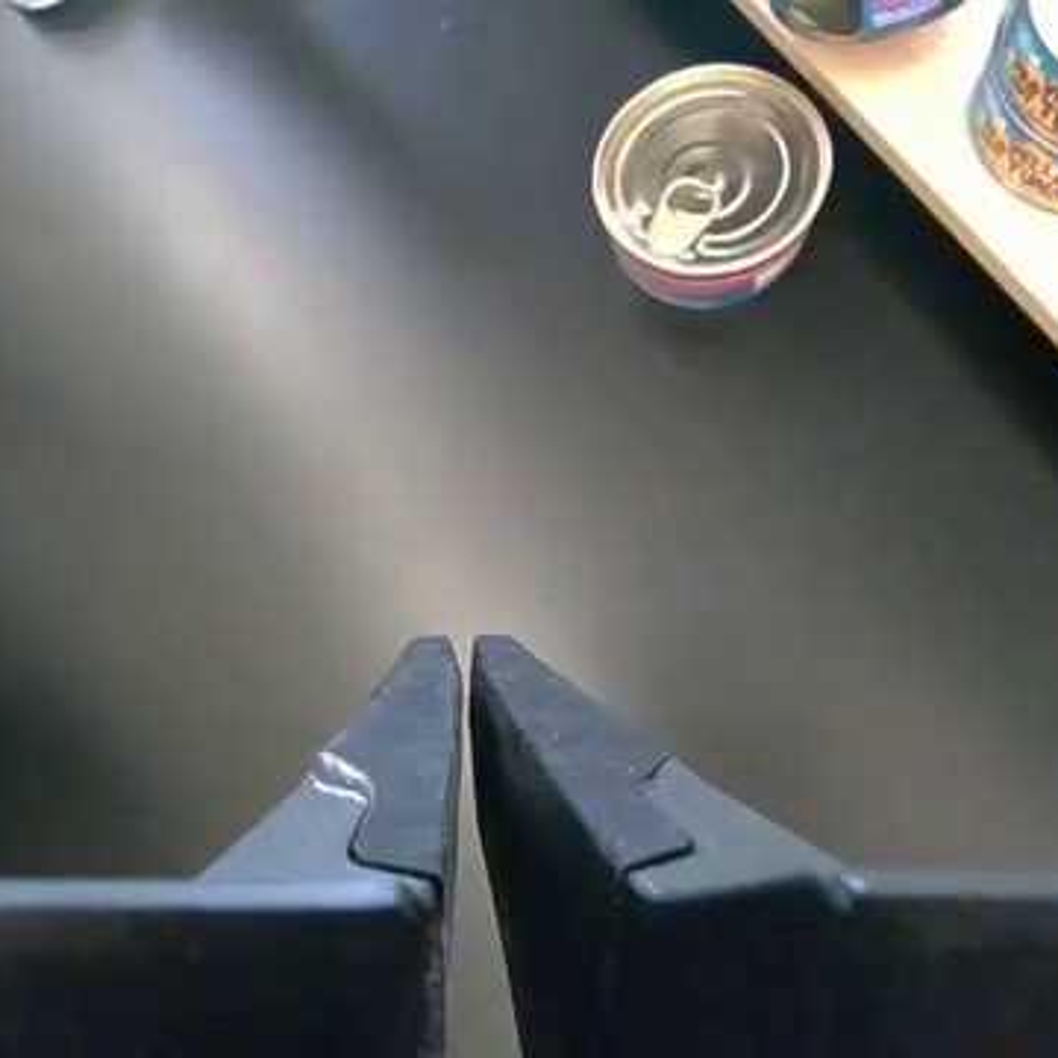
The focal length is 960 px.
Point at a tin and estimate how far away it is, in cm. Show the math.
Position in the image: (709, 174)
Opposite edges: (712, 66), (712, 307)
Apparent size = 307 - 66 = 241 px
Physical size ≈ 9.1 cm
Distance from the camera = focal length × physical size / apparent size = 960 × 9.1 / 241 = 36.2 cm
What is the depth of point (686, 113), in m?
0.365
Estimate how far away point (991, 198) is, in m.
0.328
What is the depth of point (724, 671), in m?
0.365
